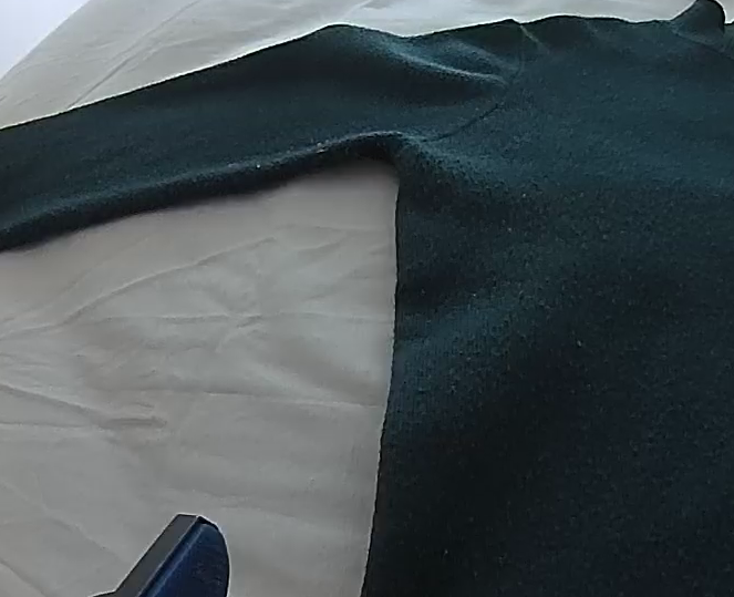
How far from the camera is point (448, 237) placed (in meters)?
0.310

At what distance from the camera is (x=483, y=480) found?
0.753 ft

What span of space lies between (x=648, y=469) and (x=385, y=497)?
93 millimetres

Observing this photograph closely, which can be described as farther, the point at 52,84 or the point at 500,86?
the point at 52,84

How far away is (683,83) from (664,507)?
0.302m

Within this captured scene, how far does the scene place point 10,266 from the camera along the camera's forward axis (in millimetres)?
370

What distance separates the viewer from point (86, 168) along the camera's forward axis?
409 millimetres

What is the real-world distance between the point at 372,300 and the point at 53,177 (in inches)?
9.77

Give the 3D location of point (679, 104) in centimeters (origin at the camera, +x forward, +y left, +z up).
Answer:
(37.9, -18.7, 12.2)

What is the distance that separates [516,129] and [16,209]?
0.311m

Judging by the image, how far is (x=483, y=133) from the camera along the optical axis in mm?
368

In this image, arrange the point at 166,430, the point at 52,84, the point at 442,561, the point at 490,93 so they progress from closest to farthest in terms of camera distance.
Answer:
the point at 442,561 < the point at 166,430 < the point at 490,93 < the point at 52,84

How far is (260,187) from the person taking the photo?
0.372 meters

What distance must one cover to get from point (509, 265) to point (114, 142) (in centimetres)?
28.0

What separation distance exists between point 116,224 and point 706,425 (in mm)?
318

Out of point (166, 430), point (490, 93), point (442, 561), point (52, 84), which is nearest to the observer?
point (442, 561)

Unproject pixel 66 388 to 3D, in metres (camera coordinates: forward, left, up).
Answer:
(0.306, 0.146, -0.040)

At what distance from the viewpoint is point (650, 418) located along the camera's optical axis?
0.772ft

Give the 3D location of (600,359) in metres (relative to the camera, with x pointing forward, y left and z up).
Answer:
(0.257, -0.091, -0.024)

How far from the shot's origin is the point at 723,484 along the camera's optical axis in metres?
0.210

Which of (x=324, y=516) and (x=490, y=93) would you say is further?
(x=490, y=93)

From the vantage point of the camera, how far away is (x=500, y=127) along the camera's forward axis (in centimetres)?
37.0

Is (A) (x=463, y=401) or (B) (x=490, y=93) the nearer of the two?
(A) (x=463, y=401)
